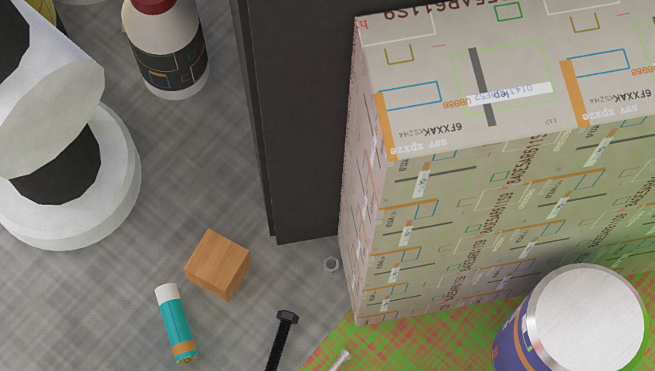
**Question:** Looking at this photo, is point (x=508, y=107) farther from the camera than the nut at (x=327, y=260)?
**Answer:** no

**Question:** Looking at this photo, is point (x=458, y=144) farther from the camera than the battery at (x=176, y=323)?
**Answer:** no

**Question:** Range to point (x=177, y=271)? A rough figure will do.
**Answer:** 0.68 m

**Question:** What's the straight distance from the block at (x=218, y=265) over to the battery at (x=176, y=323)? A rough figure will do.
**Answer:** 0.05 m

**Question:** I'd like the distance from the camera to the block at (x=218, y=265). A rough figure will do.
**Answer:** 0.65 m

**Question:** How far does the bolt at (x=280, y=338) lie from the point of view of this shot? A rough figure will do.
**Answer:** 0.66 m

